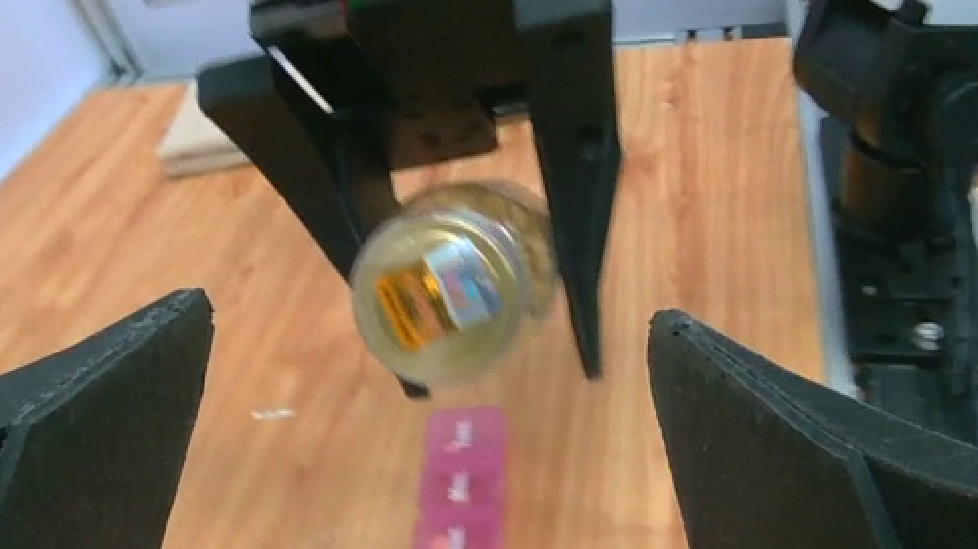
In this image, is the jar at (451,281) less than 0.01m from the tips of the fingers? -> No
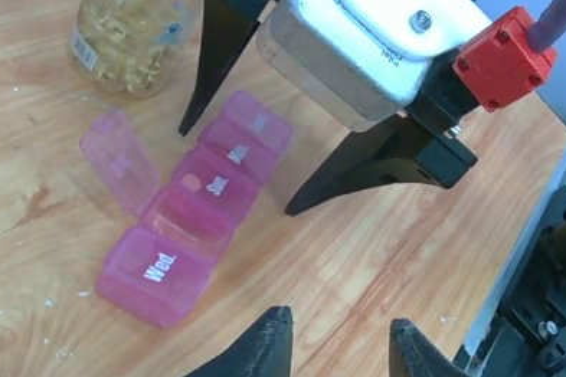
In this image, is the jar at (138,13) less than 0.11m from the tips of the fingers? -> No
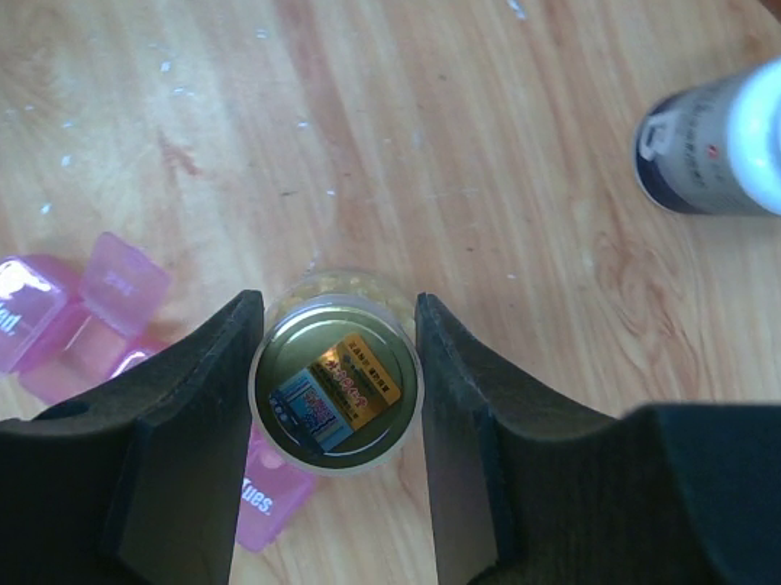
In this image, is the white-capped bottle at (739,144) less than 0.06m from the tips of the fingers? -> No
